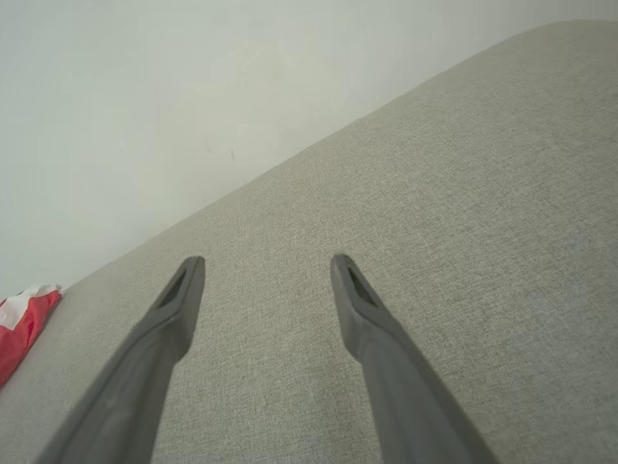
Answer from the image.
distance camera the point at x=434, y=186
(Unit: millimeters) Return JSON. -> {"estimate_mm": 255}
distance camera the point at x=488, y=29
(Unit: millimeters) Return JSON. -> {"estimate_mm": 578}
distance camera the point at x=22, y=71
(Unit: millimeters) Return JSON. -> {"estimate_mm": 517}
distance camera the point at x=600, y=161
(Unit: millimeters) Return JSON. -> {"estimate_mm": 208}
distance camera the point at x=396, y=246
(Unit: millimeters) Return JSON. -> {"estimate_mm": 228}
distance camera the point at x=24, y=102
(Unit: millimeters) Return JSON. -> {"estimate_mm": 541}
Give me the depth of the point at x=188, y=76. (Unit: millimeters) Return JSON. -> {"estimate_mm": 559}
